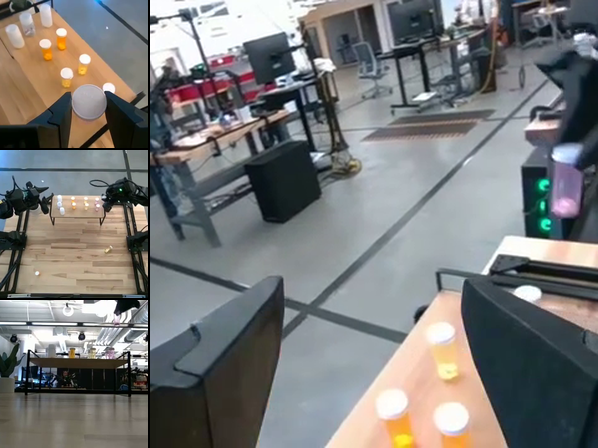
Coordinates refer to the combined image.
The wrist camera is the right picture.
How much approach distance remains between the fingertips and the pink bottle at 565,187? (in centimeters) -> about 26.5 centimeters
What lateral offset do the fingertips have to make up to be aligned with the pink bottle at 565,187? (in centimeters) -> right: 19.3 centimeters
